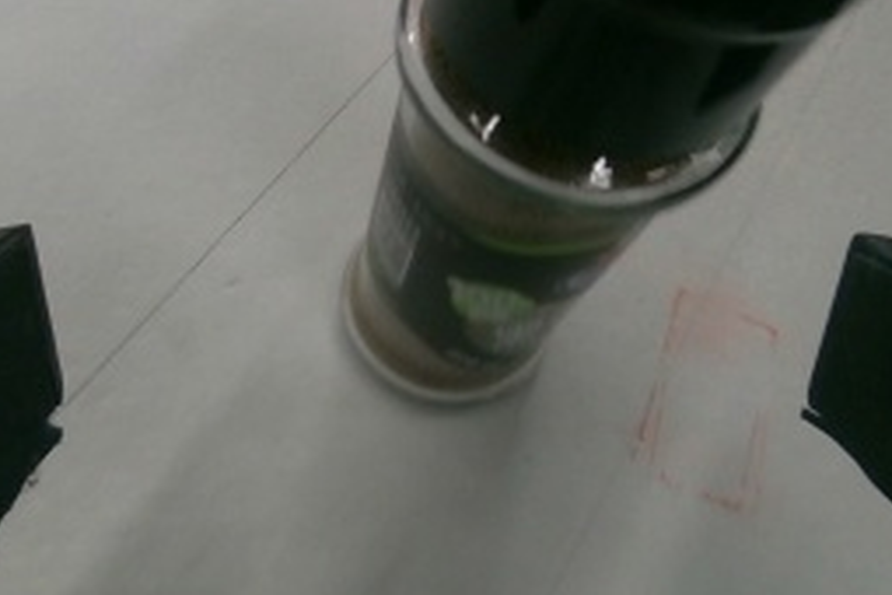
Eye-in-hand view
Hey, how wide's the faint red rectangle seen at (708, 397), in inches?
1.0 in
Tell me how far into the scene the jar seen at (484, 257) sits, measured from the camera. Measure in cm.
9.9 cm
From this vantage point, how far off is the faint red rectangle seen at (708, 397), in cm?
15.8 cm
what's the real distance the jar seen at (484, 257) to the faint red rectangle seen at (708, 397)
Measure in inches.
3.3 in
